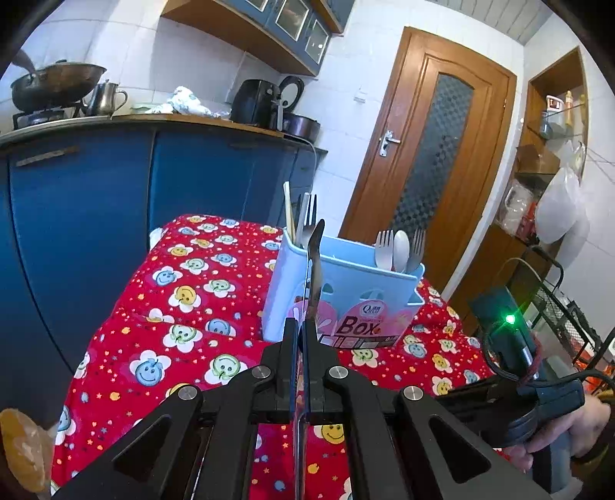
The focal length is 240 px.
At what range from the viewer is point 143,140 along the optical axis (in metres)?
0.412

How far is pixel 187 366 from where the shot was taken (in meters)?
0.187

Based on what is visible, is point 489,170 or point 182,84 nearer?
point 182,84

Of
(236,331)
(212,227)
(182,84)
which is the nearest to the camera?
(236,331)

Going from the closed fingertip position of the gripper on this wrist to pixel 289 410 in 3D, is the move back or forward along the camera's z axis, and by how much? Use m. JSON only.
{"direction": "back", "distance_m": 0.064}

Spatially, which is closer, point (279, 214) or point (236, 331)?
point (236, 331)

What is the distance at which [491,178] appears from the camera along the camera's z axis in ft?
3.574

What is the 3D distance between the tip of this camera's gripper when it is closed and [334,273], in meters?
0.095

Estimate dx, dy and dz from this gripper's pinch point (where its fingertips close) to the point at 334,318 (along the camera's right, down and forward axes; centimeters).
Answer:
(3.2, 2.1, 10.4)

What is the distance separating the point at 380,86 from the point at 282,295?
160.5 centimetres

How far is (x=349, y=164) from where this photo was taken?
1.461 metres

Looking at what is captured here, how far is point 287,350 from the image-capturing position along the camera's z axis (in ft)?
0.303

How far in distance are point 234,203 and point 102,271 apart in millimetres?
571

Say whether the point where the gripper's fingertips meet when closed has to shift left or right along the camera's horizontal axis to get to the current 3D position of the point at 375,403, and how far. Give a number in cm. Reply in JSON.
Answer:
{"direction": "right", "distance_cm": 2.3}

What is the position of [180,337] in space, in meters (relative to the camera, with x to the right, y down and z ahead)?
(-0.124, 0.075, 0.210)

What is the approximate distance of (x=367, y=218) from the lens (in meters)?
1.516

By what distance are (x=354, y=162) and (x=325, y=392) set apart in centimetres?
157.8

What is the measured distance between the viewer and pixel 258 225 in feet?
1.689

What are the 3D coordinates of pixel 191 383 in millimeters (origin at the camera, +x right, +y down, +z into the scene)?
(-100, 108, 177)

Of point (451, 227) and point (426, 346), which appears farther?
point (451, 227)

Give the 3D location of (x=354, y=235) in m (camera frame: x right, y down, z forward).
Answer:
(0.357, -0.189, 1.588)

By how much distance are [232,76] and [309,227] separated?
1.374 m

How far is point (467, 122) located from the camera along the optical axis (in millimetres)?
1030

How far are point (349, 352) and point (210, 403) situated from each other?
225 mm

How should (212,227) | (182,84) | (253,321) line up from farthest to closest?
(182,84)
(212,227)
(253,321)

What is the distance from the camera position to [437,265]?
1445 mm

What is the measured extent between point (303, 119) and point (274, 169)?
47.7 cm
